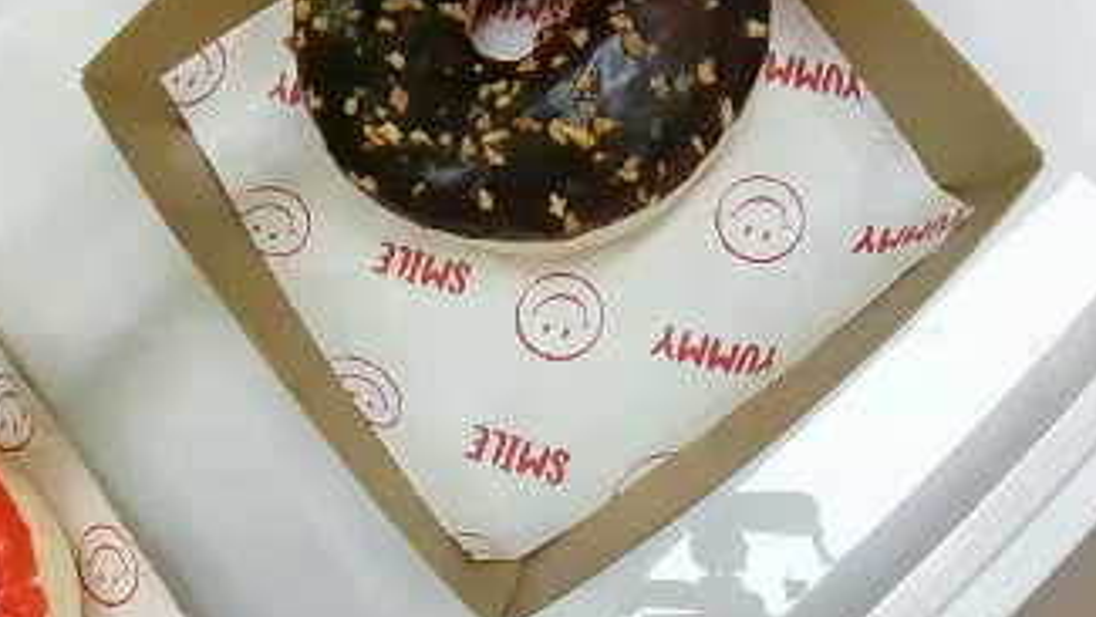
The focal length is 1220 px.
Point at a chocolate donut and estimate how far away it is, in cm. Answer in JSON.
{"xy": [561, 139], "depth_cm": 21.2}
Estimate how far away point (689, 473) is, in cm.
22.9
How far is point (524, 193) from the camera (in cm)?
21.6
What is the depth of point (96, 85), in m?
0.248
